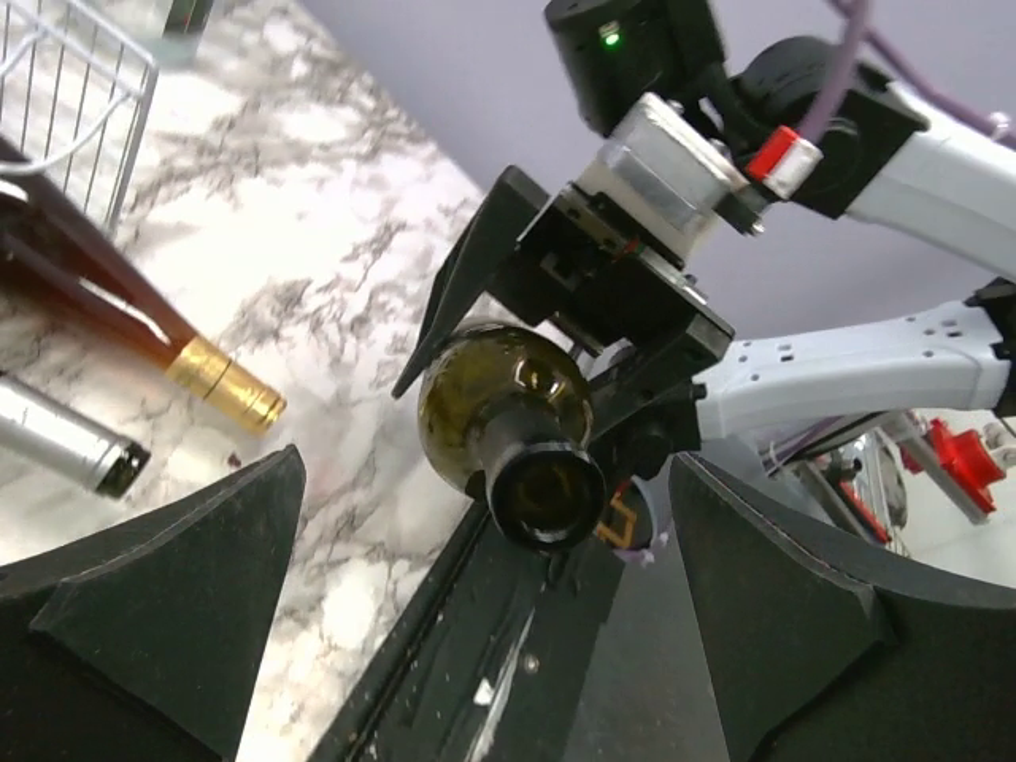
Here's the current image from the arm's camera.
compared to the wine bottle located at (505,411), the gold cap located at (202,369) is more to the left in this shot.
toward the wine bottle, the camera-relative depth direction for the gold cap located at (202,369): closer
